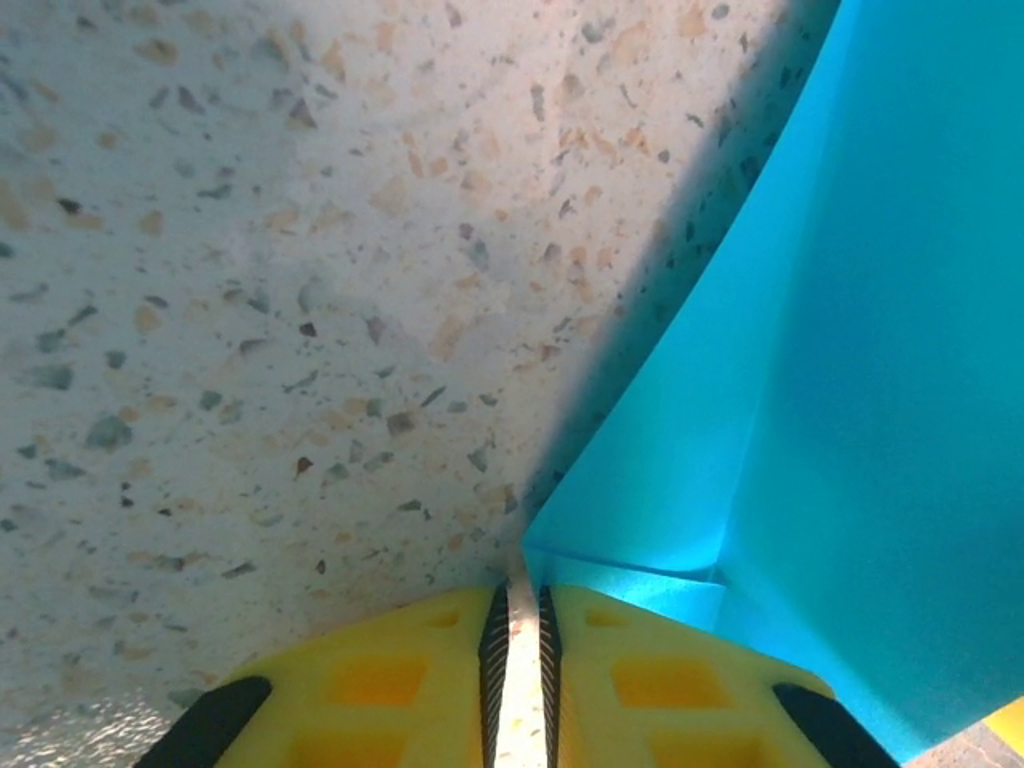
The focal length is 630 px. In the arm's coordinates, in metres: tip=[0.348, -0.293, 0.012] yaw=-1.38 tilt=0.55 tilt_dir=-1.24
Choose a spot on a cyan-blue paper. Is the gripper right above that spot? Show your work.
Cyan-blue paper: at (797, 487)
Spot straight below the gripper: (515, 606)
Offset right in the image ≈ 0.043 m
Offset up in the image ≈ 0.015 m
Image right, in the arm's axes = (cos(yaw), sin(yaw)) = (cos(-1.38), sin(-1.38)) = (0.190, -0.982)
Image up, in the arm's axes = (-sin(yaw), cos(yaw)) = (0.982, 0.190)
Move = offset right × image right + offset up × image up = 0.043 × (0.190, -0.982) + 0.015 × (0.982, 0.190) = (0.023, -0.039) m
Target = tip + move = (0.348, -0.293) + (0.023, -0.039) = (0.371, -0.332) m
Length of the move = √(0.023² + (-0.039)²) = 0.045 m
Lined up (within 0.02 m)? 0.045 ≥ 0.02, so no
